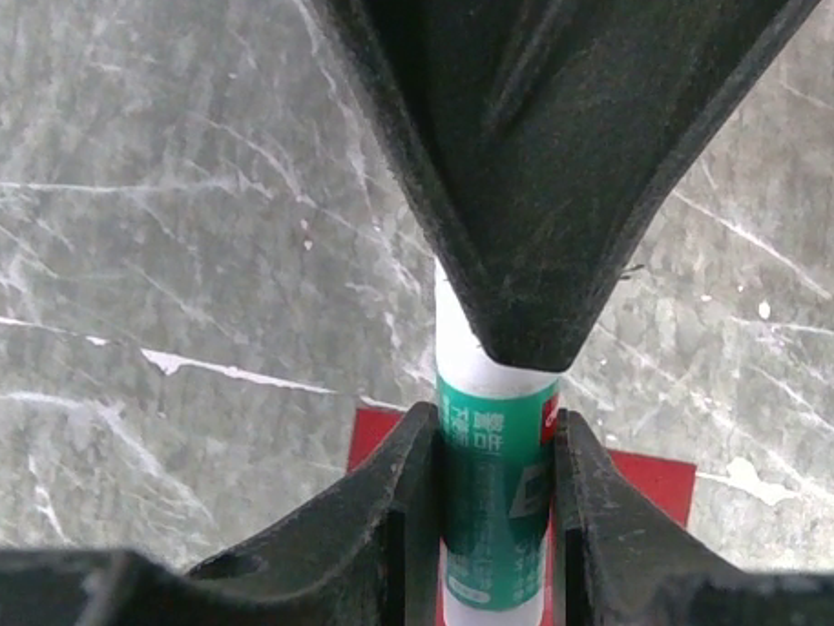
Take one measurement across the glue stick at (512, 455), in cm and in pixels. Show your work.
Actual size ~ 1.6 cm
Edges: (447, 457), (549, 454)
Size in the image = sqrt((549 - 447)**2 + (457 - 454)**2) = 102 px
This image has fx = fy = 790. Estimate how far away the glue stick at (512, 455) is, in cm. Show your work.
Depth = focal length * actual size / size in the image = 790 * 1.6 / 102 = 12.4 cm
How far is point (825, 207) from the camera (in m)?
0.387
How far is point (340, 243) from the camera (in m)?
0.394
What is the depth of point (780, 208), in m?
0.387
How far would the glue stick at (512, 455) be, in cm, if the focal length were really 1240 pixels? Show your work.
Depth = focal length * actual size / size in the image = 1240 * 1.6 / 102 = 19.5 cm
